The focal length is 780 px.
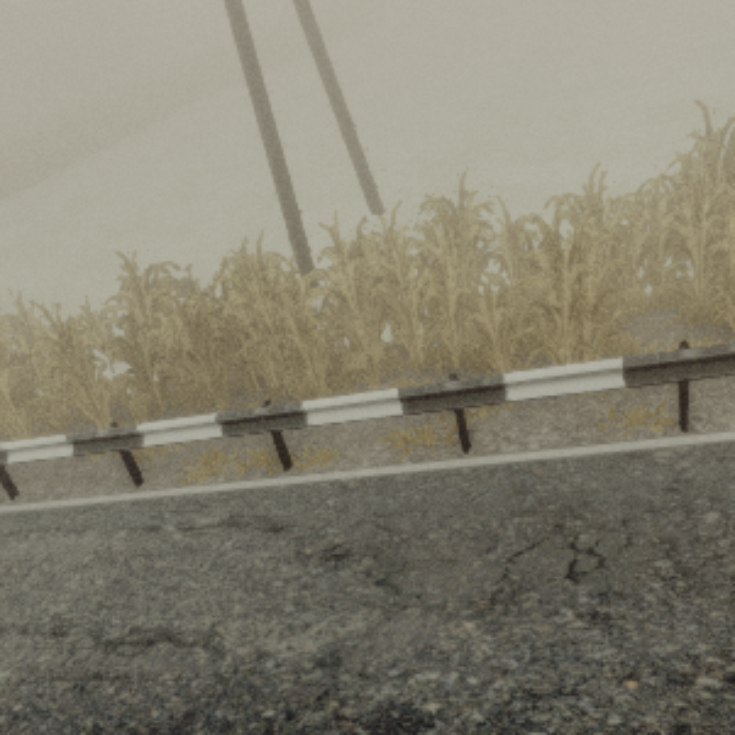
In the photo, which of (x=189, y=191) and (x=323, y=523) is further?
(x=189, y=191)

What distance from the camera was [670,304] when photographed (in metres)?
10.0

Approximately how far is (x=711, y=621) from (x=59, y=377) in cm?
1120

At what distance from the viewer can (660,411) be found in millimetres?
8114

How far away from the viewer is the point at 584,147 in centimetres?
1922

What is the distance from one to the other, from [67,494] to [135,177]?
25949 millimetres

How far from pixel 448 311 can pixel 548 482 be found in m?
3.10

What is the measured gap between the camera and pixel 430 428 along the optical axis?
8.94 metres

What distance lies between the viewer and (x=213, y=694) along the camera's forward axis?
5.62m

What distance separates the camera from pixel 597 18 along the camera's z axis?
3318 centimetres

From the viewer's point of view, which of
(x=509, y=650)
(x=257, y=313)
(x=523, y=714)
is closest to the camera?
(x=523, y=714)

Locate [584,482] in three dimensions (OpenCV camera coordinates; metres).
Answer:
(1.90, 1.06, 7.13)

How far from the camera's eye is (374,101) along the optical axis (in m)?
31.2

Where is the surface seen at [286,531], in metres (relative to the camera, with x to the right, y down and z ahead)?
(-0.79, 1.61, 7.44)

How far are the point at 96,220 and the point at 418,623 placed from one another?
84.4 feet

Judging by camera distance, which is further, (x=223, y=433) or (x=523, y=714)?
(x=223, y=433)

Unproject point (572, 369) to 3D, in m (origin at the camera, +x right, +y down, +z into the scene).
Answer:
(1.80, 0.09, 7.40)

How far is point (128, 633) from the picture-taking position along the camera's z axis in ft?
21.3

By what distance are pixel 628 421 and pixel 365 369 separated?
3.28 m

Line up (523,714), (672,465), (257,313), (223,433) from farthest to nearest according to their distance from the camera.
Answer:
(257,313) > (223,433) > (672,465) > (523,714)

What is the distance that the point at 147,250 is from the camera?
74.8ft

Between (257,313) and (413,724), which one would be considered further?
(257,313)
